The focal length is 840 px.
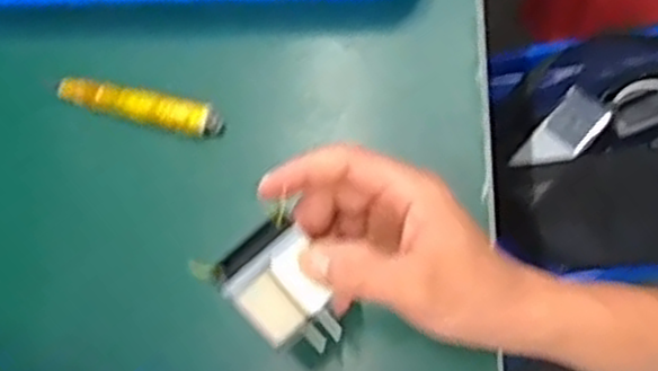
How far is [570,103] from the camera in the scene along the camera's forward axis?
806mm

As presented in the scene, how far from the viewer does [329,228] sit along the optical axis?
446 mm

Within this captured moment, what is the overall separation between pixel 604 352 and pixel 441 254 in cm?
10.6

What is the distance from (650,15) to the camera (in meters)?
1.212

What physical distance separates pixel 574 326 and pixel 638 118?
445mm

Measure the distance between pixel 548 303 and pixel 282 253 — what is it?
0.137m

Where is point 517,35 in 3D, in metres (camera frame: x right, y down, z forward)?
(0.290, -0.230, 1.261)

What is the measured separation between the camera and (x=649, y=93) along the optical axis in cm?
78.8

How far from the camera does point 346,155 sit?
420 millimetres

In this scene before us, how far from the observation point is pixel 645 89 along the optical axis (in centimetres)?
79.0

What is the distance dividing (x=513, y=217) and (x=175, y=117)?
362mm

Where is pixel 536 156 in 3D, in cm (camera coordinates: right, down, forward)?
(19.6, -2.8, 77.1)

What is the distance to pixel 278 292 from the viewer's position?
16.48 inches

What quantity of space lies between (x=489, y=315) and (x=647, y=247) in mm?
423

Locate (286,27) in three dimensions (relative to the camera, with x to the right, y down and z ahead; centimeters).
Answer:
(-2.6, -10.4, 56.5)

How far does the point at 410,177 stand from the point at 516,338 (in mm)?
99

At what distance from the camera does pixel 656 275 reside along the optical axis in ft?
2.469

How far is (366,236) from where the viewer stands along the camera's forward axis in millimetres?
453
